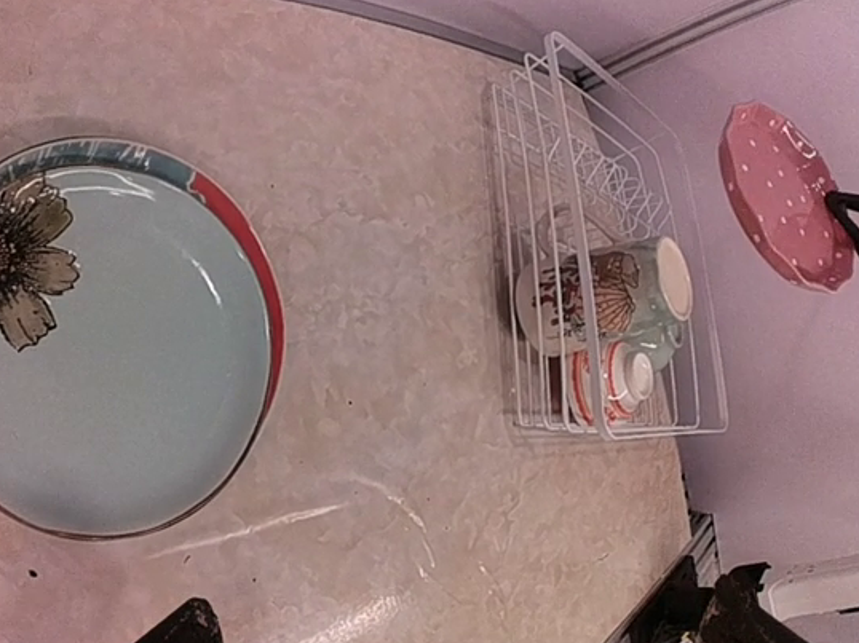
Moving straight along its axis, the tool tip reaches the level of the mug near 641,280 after 13.7 inches.
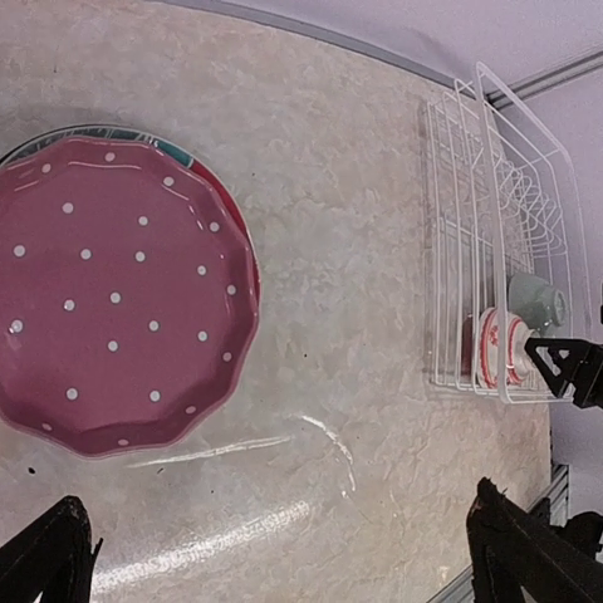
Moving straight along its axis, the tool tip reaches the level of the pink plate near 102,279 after 6.8 inches.
